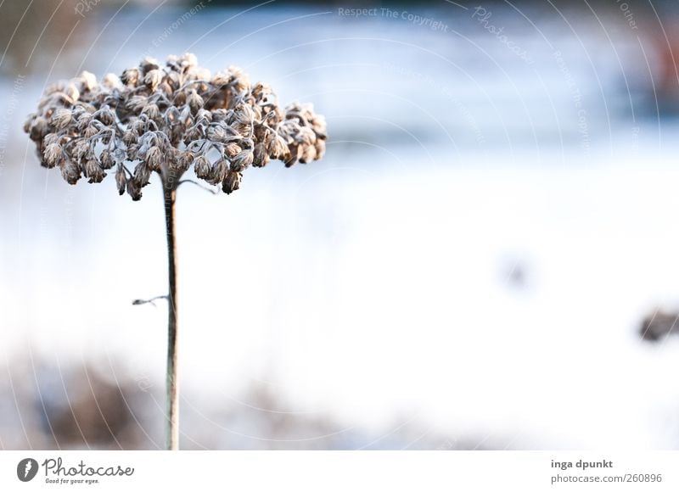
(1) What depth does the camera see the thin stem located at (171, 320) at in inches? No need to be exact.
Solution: 10
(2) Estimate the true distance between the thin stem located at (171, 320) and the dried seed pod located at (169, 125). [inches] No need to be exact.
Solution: 2
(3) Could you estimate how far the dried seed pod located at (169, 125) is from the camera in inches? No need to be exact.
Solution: 10
